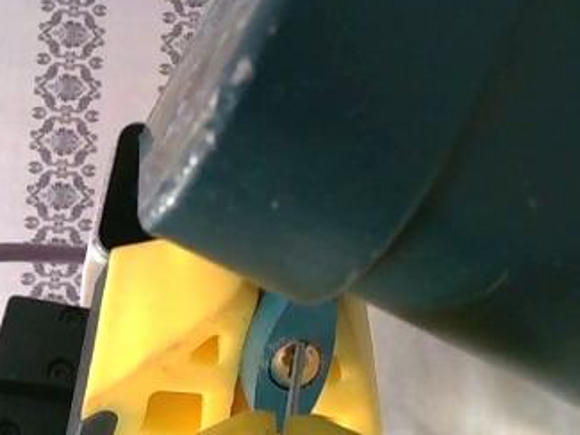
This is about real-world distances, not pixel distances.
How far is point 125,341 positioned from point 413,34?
0.299 feet

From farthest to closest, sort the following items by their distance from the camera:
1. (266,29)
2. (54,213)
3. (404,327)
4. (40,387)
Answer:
1. (54,213)
2. (404,327)
3. (40,387)
4. (266,29)

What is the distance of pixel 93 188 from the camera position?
30.04 inches

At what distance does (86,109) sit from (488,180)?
760 mm

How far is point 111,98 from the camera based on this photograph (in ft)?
2.527

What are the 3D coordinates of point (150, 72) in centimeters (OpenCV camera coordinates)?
(-15.7, -16.4, 78.1)

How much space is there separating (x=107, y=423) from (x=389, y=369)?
0.739 ft

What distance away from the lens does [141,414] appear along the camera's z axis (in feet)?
0.400

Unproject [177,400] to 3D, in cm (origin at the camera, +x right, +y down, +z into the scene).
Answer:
(-2.0, 3.2, 12.5)

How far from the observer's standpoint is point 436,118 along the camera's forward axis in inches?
1.89

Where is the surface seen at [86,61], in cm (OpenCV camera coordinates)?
(-22.5, -17.3, 76.5)

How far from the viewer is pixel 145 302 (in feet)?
0.409

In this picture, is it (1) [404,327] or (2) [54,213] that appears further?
(2) [54,213]

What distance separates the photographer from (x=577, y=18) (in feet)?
0.159

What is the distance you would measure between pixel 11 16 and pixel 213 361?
0.735 metres

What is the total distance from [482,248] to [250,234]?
18mm

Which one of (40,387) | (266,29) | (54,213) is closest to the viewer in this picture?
(266,29)

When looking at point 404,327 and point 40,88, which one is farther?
point 40,88

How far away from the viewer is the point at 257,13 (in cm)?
4.5

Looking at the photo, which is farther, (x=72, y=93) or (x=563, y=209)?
(x=72, y=93)

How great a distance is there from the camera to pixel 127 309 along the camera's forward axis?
0.126 meters

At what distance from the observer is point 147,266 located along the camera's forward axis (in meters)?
0.129

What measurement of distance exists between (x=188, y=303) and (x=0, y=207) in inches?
27.03
